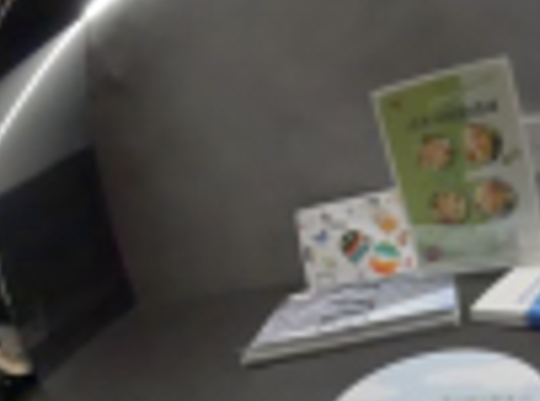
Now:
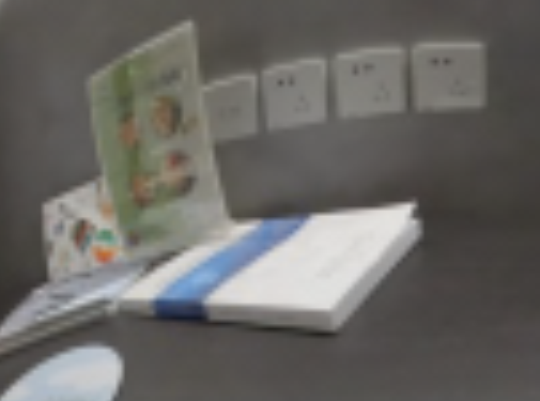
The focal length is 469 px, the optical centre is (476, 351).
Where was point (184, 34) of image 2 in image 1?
[499, 68]
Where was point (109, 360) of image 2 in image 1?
[509, 364]
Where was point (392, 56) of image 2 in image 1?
out of view
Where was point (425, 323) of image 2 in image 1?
out of view
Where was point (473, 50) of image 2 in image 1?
out of view
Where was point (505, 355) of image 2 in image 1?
out of view
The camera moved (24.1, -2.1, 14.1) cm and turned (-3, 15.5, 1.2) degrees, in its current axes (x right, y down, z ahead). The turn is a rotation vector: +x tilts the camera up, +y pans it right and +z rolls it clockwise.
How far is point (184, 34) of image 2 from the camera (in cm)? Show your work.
In image 1: (499, 68)
Lens distortion: too large to triangulate
Depth ≈ 38.5 cm
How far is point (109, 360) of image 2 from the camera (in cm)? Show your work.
In image 1: (509, 364)
Lens distortion: too large to triangulate
Depth ≈ 33.2 cm
